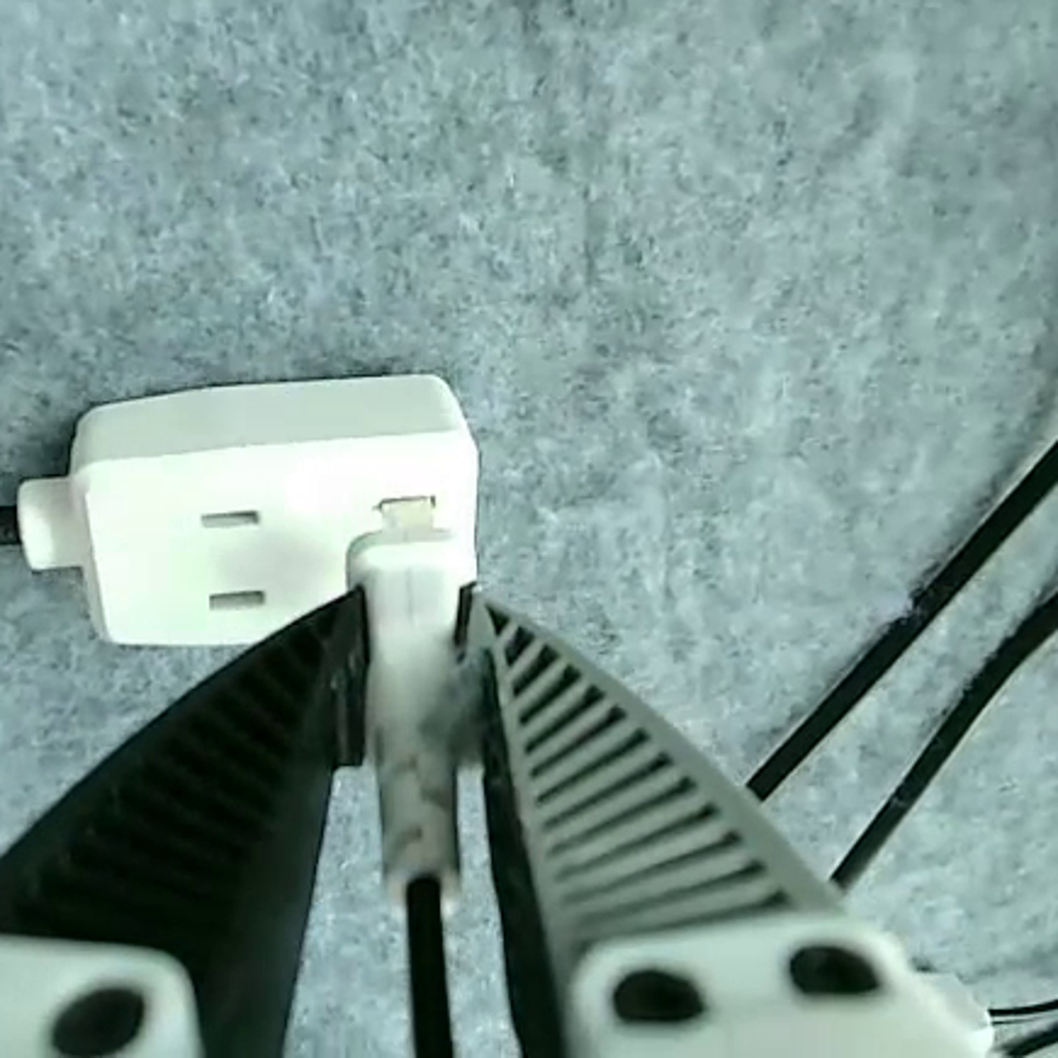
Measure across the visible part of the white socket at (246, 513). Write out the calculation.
Physical size ≈ 5.7 cm
Endpoints: (23, 534), (476, 493)
Size in the image = √((476 − 23)² + (534 − 493)²) = 455 px
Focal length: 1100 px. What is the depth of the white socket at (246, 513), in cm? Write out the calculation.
Depth = focal length × physical size / size in the image = 1100 × 5.7 / 455 = 13.8 cm
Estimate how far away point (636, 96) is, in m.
0.14
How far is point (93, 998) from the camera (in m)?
0.07
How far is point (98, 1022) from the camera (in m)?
0.07
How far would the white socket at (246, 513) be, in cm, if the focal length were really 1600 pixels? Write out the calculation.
Depth = focal length × physical size / size in the image = 1600 × 5.7 / 455 = 20.0 cm
